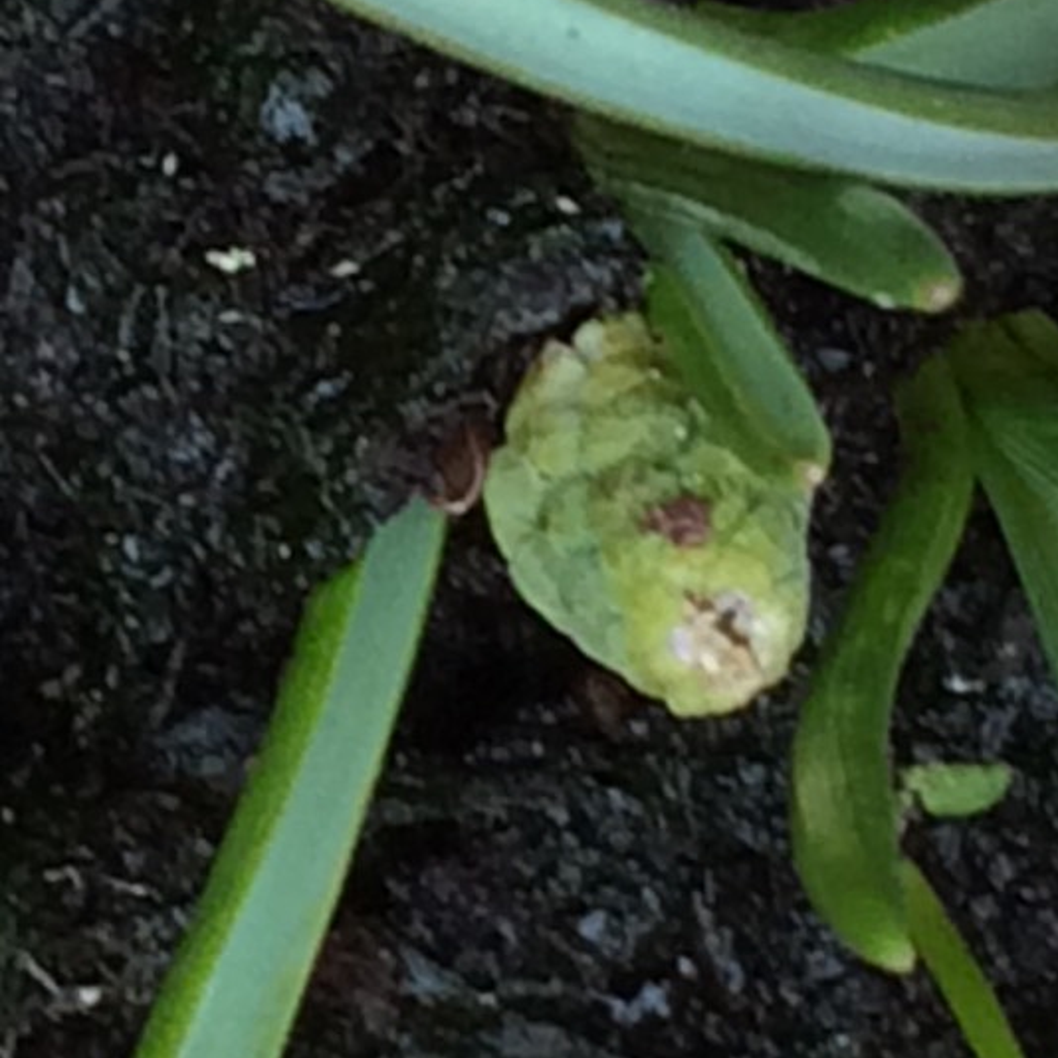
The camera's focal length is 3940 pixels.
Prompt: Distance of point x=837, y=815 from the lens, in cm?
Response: 23.1 centimeters, roughly.

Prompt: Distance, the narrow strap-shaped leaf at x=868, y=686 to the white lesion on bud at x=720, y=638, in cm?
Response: Looks like 1.0 centimeters.

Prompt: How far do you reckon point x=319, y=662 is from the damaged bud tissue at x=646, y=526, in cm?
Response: 2.1 centimeters or so.

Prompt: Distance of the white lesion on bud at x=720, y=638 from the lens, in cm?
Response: Roughly 23.8 centimeters.

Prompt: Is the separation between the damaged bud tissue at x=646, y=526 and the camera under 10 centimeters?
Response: No.

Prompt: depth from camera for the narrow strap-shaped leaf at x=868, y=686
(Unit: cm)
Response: It's about 23.4 centimeters away.

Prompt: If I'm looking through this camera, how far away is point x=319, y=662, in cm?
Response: Point x=319, y=662 sits about 23.7 centimeters away.

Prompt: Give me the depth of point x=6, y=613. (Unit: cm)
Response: The camera is 25.4 centimeters from point x=6, y=613.

